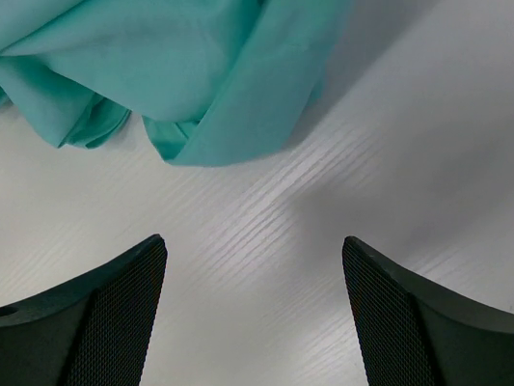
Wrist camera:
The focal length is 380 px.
The distance separating the teal cloth @ (82, 27) from the fingertips is thirteen centimetres.
